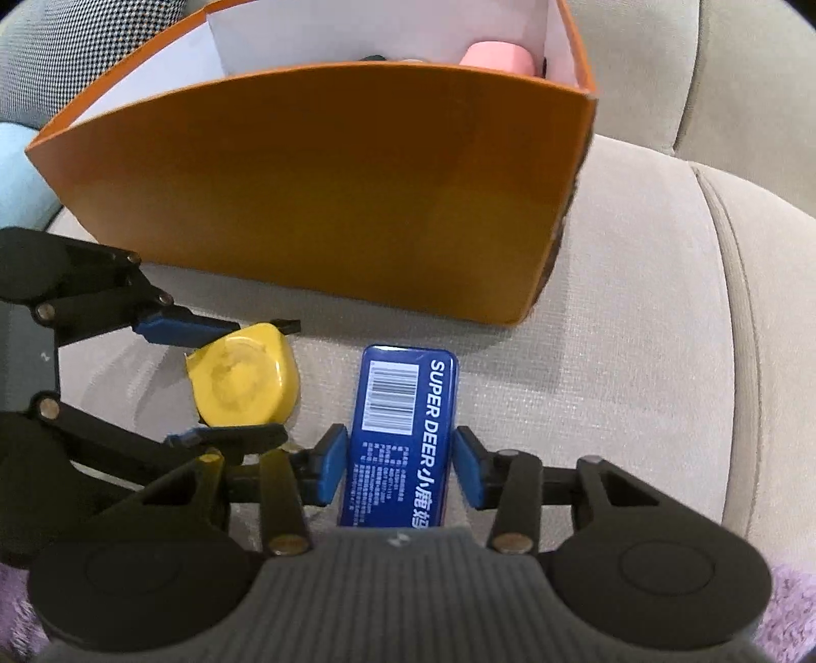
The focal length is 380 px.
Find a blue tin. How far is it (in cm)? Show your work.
Pixel: (403, 429)
Edge pixels: (352, 433), (450, 444)
Size in the image = √((450 - 352)² + (444 - 433)²) = 99 px
Physical size ≈ 3.3 cm
Distance = focal length · physical size / size in the image = 380 · 3.3 / 99 = 12.7 cm
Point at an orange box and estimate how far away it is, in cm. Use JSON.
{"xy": [327, 194], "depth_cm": 10.8}
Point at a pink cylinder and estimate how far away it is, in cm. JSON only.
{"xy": [498, 59], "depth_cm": 18.6}
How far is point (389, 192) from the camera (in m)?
0.100
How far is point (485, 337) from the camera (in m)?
0.159
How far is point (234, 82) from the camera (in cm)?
7.2
